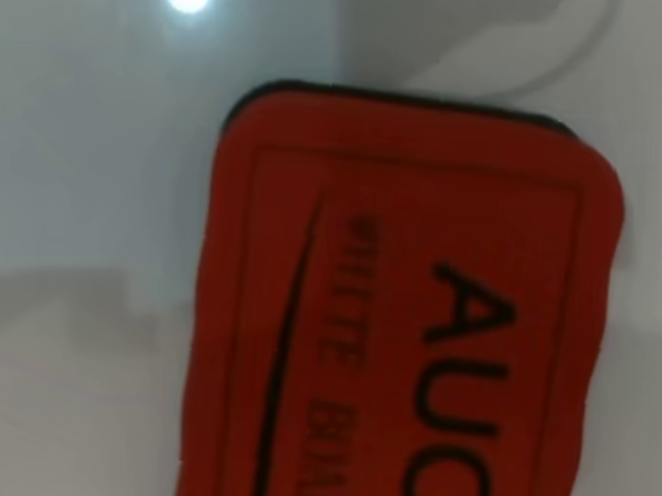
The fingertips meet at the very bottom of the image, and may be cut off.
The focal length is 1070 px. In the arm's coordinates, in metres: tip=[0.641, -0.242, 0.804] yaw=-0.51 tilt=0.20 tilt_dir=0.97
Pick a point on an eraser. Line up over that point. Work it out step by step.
Eraser: pixel (385, 383)
Where the gripper would land: (339, 361)
Gap right in the picture ≈ 0.007 m
Gap up in the picture ≈ -0.004 m
Picture right, in the arm's axes = (cos(yaw), sin(yaw)) = (cos(-0.51), sin(-0.51)) = (0.873, -0.488)
Picture up, in the arm's axes = (-sin(yaw), cos(yaw)) = (0.488, 0.873)
Move = gap right × picture right + gap up × picture up = 0.007 × (0.873, -0.488) + (-0.004) × (0.488, 0.873) = (0.004, -0.007) m
New position = tip + move = (0.641, -0.242) + (0.004, -0.007) = (0.645, -0.249) m
Length of the move = √(0.004² + (-0.007)²) = 0.008 m
Lined up before moving (within 0.02 m)? 0.008 < 0.02, so yes
